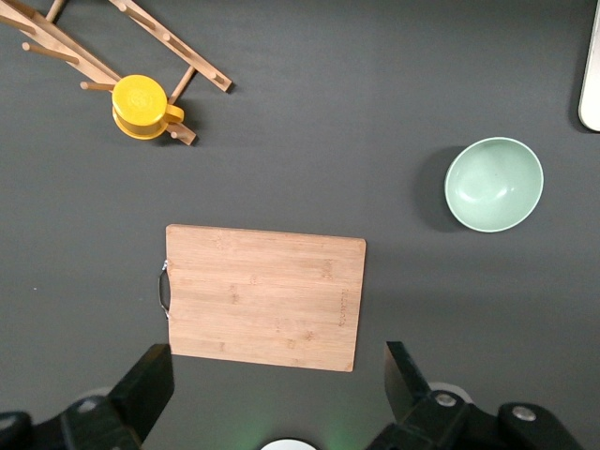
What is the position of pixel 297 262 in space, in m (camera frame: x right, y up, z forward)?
(-0.008, -0.054, 0.597)

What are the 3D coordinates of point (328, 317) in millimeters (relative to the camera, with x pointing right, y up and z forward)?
(44, -149, 615)

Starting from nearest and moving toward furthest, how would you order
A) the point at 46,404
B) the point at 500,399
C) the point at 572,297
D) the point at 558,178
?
the point at 558,178 < the point at 572,297 < the point at 500,399 < the point at 46,404

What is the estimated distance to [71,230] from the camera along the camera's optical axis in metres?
0.63

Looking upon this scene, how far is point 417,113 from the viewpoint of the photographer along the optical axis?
21.61 inches

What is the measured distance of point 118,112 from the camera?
46.7cm

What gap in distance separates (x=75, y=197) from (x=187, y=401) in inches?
16.64

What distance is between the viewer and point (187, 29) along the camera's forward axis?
1.800 ft

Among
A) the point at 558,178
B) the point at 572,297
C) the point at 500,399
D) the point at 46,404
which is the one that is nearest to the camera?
the point at 558,178

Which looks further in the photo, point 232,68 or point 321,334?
point 321,334

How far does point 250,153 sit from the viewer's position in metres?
0.58

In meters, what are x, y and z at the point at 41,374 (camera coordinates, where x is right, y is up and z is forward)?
(-0.504, -0.281, 0.695)

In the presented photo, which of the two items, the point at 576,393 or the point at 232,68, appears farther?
the point at 576,393

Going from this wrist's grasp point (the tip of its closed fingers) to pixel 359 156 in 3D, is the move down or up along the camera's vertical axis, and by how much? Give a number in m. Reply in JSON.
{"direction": "up", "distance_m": 0.176}

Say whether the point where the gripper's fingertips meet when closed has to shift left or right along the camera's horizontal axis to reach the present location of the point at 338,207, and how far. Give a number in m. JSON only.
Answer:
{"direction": "right", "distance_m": 0.068}

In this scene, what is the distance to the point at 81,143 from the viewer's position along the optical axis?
1.958 ft

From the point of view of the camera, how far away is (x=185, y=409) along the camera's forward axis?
68.7cm

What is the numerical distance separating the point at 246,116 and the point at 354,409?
0.55 metres

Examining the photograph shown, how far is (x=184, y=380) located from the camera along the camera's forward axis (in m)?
0.67

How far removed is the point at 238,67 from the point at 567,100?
1.616ft

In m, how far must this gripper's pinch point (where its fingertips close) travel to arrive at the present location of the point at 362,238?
0.45

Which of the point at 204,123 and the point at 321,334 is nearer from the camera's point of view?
the point at 204,123

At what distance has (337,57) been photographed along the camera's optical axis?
0.54 m

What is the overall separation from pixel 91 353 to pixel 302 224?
472 millimetres

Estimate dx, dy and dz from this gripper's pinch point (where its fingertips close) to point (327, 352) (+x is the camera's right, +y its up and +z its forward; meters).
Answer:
(0.053, -0.152, 0.464)

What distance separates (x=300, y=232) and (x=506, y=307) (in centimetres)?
36.5

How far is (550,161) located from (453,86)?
0.19 metres
